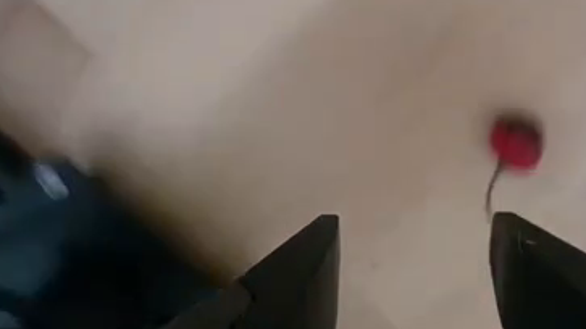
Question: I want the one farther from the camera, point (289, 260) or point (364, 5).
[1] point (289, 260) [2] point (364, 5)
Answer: 2

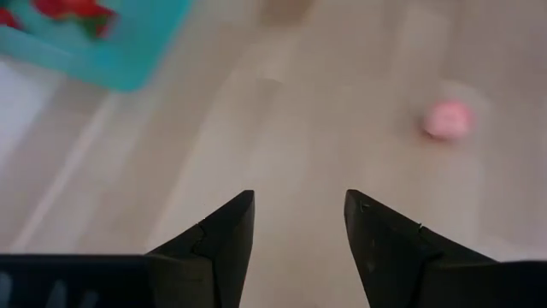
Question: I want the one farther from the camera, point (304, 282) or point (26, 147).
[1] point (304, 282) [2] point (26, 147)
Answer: 2

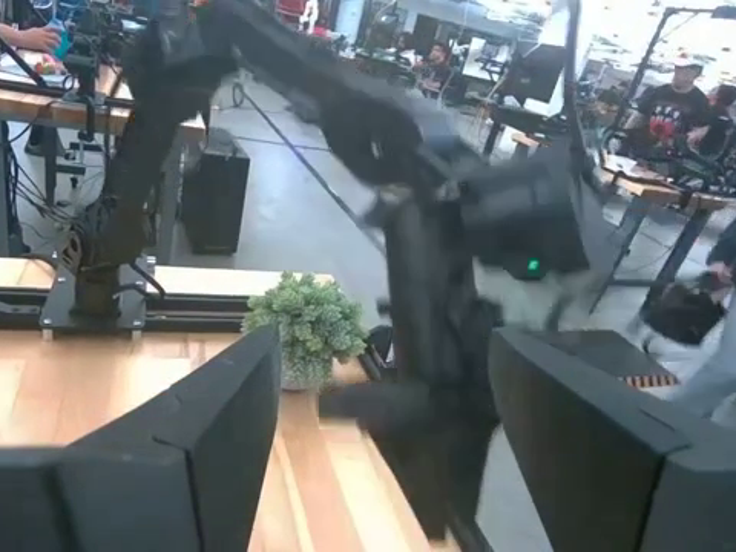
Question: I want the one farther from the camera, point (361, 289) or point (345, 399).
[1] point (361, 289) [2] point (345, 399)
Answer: 1

